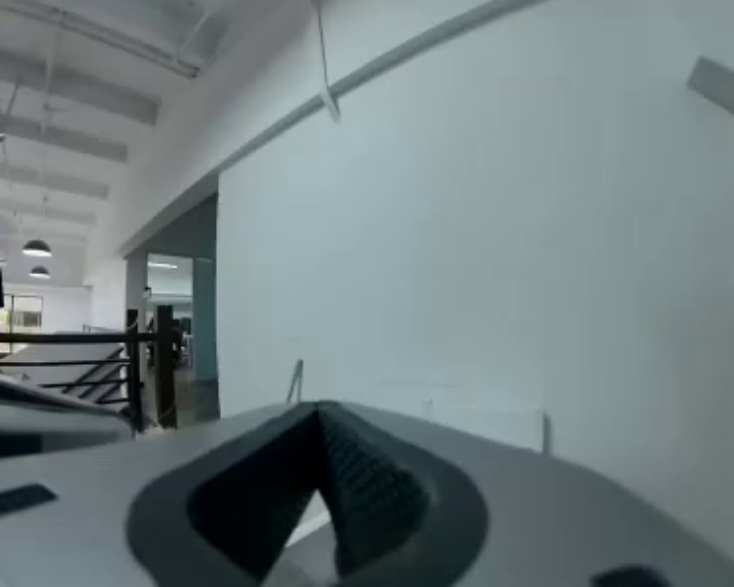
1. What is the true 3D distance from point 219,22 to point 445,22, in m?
It comes to 1.987 metres.
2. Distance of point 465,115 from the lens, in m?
That's 0.848 metres.
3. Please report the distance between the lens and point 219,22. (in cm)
Maybe 157.4 centimetres.
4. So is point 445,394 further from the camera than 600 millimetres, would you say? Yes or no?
Yes
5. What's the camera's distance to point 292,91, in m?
It's 1.215 metres away.
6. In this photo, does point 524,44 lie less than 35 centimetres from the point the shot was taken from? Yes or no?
No
